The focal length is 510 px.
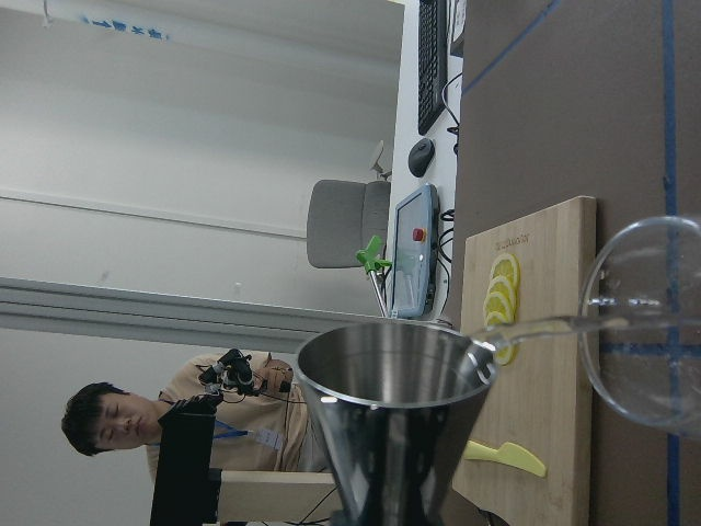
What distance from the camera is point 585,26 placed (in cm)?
52.0

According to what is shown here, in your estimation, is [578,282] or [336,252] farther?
[336,252]

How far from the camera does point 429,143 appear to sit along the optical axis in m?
1.211

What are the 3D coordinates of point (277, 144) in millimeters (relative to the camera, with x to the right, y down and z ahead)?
(-398, -661, 2765)

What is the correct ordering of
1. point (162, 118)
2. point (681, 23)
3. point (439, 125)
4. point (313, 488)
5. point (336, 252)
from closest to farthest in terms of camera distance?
point (681, 23)
point (439, 125)
point (313, 488)
point (336, 252)
point (162, 118)

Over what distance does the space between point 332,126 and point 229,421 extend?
1768 millimetres

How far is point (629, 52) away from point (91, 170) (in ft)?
8.445

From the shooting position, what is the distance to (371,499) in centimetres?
21.3

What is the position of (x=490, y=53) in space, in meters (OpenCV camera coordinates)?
(0.200, -0.306, 0.733)

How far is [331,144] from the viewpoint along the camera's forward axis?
9.325 ft

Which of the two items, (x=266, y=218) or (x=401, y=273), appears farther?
(x=266, y=218)

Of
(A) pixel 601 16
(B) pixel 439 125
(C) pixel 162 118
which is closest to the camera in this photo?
(A) pixel 601 16

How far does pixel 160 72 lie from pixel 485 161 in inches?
96.37

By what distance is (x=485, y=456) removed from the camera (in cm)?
56.9

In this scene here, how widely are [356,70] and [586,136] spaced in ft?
7.432

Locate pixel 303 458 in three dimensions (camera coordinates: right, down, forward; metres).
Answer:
(-0.158, 0.647, 1.710)

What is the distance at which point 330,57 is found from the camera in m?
2.553

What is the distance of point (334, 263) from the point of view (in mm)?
2231

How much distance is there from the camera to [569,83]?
21.16 inches

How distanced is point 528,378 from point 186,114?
255.6cm

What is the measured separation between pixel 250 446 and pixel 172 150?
1611mm

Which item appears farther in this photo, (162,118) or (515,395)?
(162,118)

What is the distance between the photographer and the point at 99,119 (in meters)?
2.556
